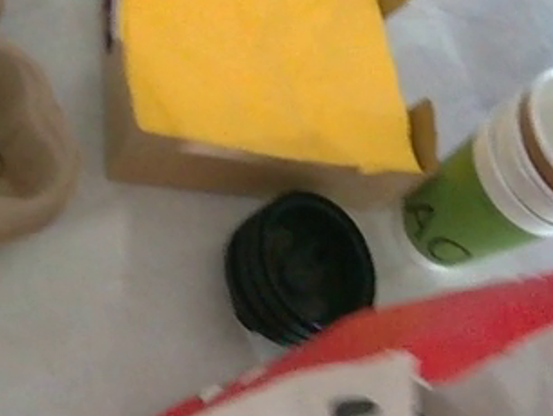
How far does the point at [246, 80] lie from the point of view of this shot?
a: 45.6 centimetres b: 200.6 centimetres c: 420.7 centimetres d: 95.7 centimetres
a
How far does the point at [261, 178] lie from the point of view of this shot?
a: 44.1 centimetres b: 25.8 centimetres c: 129.1 centimetres d: 75.5 centimetres
a
How far does the point at [429, 210] lie from the point of view of this shot?
a: 47.8 centimetres b: 28.0 centimetres
a
How far does the point at [188, 38] lie from the point of view of this shot?
a: 20.9 centimetres b: 30.6 centimetres c: 44.8 centimetres d: 14.2 centimetres
c
How far does the point at [105, 125] lie from the point of view of this shot?
a: 86.3 centimetres b: 43.2 centimetres
b
